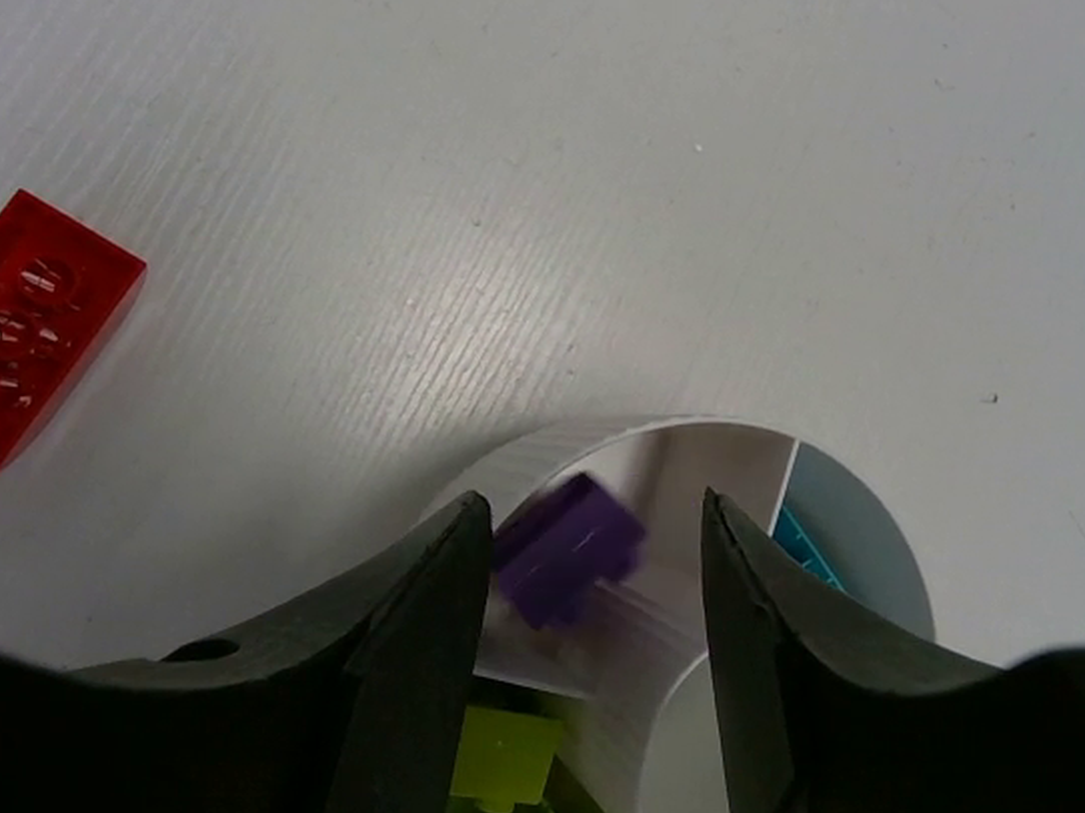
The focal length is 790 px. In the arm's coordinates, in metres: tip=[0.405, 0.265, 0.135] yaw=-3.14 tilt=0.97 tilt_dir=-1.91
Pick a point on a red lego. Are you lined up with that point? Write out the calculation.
Red lego: at (63, 283)
Spot straight below the gripper: (519, 492)
Gap right in the image ≈ -0.102 m
Gap up in the image ≈ 0.051 m
Image right, in the arm's axes = (cos(yaw), sin(yaw)) = (cos(-3.14), sin(-3.14)) = (-1.000, -0.002)
Image up, in the arm's axes = (-sin(yaw), cos(yaw)) = (0.002, -1.000)
Move = gap right × image right + gap up × image up = -0.102 × (-1.000, -0.002) + 0.051 × (0.002, -1.000) = (0.102, -0.051) m
New position = tip + move = (0.405, 0.265) + (0.102, -0.051) = (0.507, 0.214) m
Length of the move = √(0.102² + (-0.051)²) = 0.114 m
Lined up (within 0.02 m)? 0.114 ≥ 0.02, so no
